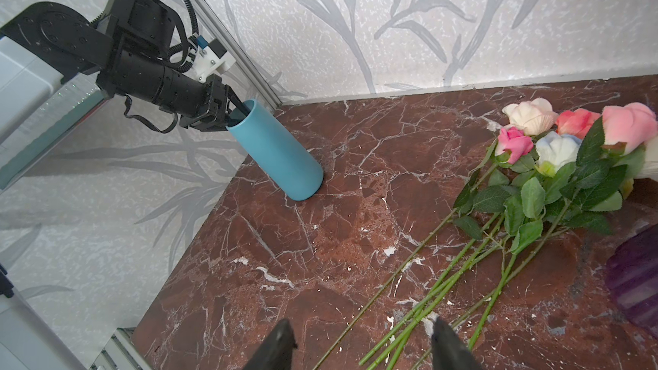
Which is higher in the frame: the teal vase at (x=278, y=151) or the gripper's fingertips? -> the teal vase at (x=278, y=151)
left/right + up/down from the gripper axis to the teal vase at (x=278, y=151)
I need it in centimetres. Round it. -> left 15 and down 8
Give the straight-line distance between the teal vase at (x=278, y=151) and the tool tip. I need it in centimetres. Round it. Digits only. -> 44
